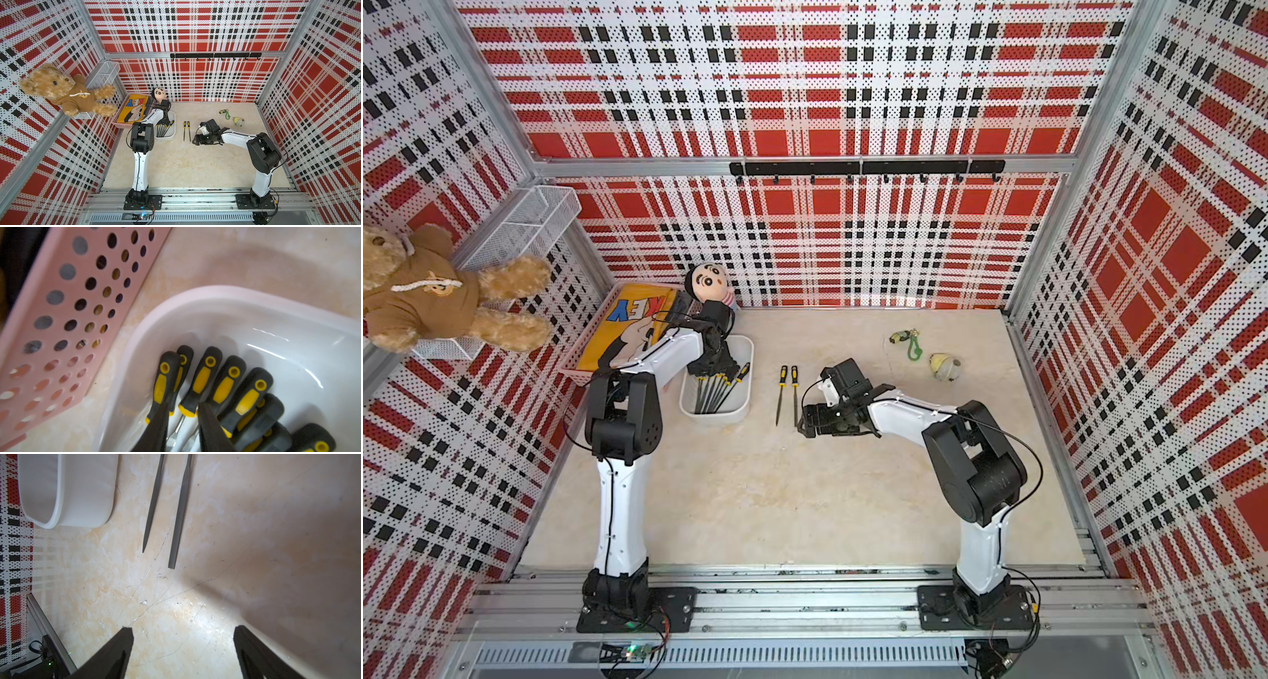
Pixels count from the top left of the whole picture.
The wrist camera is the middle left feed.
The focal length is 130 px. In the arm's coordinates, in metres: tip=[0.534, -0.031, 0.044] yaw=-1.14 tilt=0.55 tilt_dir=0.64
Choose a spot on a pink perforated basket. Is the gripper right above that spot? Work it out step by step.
Pink perforated basket: pixel (58, 324)
Spot straight below the gripper: (185, 400)
Error right in the picture ≈ -0.069 m
Error up in the picture ≈ 0.057 m
Picture right, in the arm's axes = (cos(yaw), sin(yaw)) = (cos(-1.14), sin(-1.14)) = (0.418, -0.909)
Picture up, in the arm's axes = (-sin(yaw), cos(yaw)) = (0.909, 0.418)
Move = error right * picture right + error up * picture up = -0.069 * (0.418, -0.909) + 0.057 * (0.909, 0.418) = (0.023, 0.087) m
Goal = tip + move = (0.534, -0.031) + (0.023, 0.087) = (0.557, 0.056) m
Distance to move = sqrt(0.023^2 + 0.087^2) = 0.090 m
Lined up (within 0.02 m)? 0.090 >= 0.02, so no
